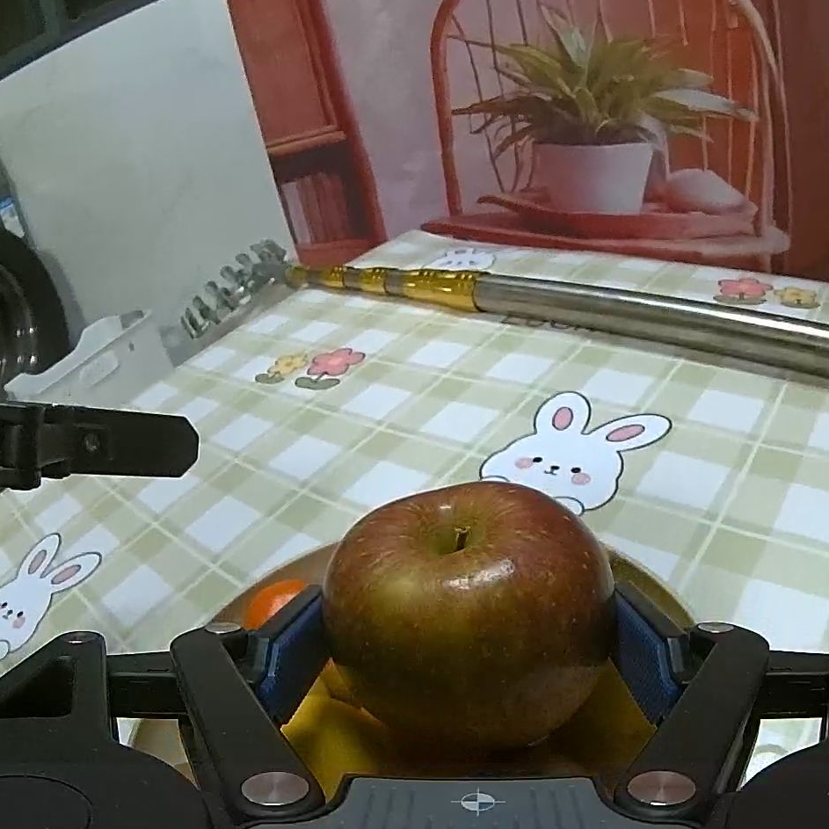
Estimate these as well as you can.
* **the brown apple width estimate:** 5.4 centimeters
* **camera depth of the white container at pixel [116, 361]:** 113.1 centimeters
